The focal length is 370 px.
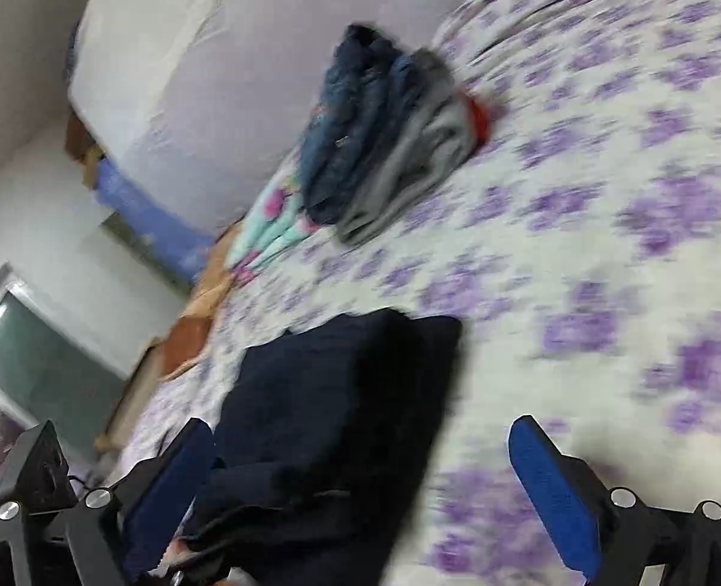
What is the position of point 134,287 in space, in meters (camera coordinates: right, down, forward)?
(-1.187, -0.047, 1.694)

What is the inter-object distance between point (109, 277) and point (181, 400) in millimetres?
1297

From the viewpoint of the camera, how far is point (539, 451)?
0.298 ft

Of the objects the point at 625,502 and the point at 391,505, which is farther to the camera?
the point at 391,505

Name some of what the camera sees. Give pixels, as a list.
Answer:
- pants (336, 425)
- window (18, 365)

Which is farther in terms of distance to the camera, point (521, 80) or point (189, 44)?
point (189, 44)

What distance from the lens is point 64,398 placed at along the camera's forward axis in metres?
1.364

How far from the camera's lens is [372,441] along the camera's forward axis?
169 millimetres

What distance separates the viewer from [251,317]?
2.120 feet

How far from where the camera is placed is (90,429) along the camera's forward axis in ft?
4.584

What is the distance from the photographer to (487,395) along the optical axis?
170mm

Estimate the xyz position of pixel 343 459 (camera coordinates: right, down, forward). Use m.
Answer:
(-0.008, 0.078, 0.162)

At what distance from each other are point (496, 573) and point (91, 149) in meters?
2.074

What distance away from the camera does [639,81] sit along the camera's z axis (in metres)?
0.207

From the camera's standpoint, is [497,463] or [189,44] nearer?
[497,463]

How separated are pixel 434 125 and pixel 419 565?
375 millimetres

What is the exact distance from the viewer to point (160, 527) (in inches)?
2.63

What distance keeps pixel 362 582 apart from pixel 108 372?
1.924 metres
